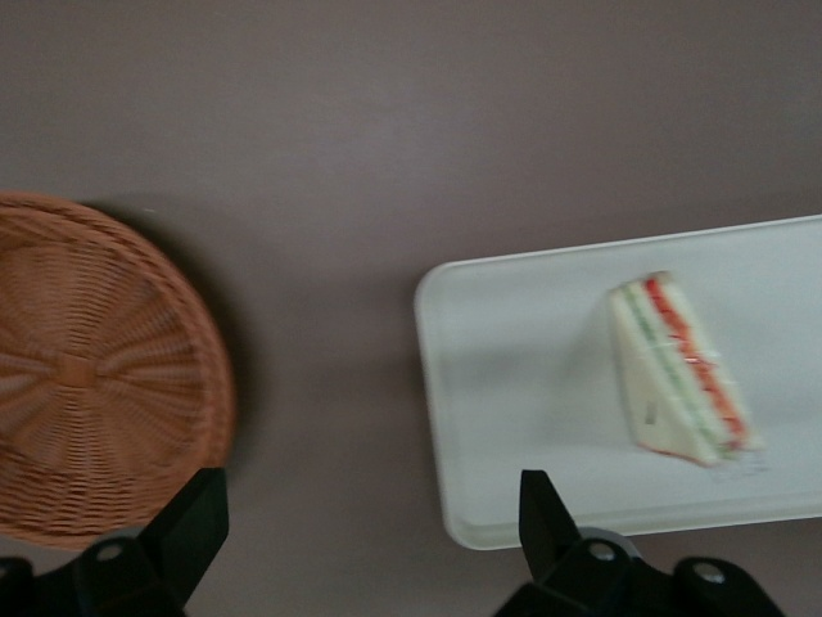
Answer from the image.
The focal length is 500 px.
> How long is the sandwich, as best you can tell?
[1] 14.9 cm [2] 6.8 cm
1
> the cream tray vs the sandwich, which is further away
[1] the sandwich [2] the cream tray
2
